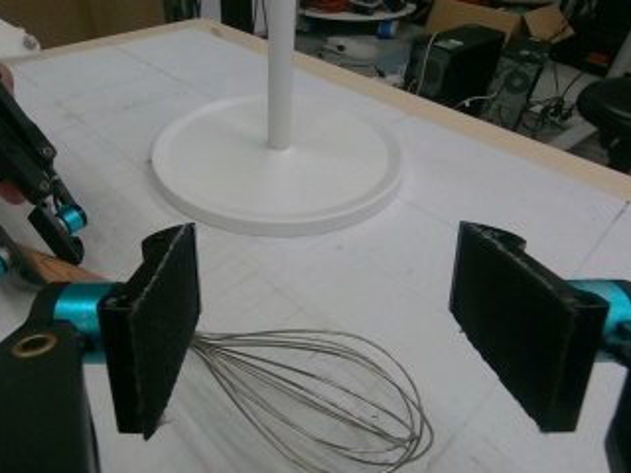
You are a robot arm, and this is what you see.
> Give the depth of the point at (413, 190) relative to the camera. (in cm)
33.9
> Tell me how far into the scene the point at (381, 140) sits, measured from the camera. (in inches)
14.8
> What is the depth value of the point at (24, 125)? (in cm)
22.9
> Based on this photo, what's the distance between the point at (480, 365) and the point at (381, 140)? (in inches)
8.4
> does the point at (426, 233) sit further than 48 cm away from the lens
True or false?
false
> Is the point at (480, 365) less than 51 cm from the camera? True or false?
true
